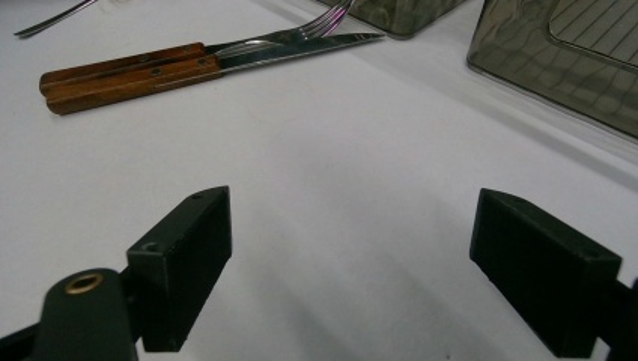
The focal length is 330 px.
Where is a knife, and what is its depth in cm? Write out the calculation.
Location: (98, 84)
Edge pixels: (44, 95), (358, 33)
Span in pixels = sqrt((358 - 44)**2 + (95 - 33)**2) = 320 px
Real span ~ 19.1 cm
Distance = focal length * real span / span in pixels = 330 * 19.1 / 320 = 19.7 cm
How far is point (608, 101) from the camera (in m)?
0.157
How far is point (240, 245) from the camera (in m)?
0.131
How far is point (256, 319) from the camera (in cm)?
11.3
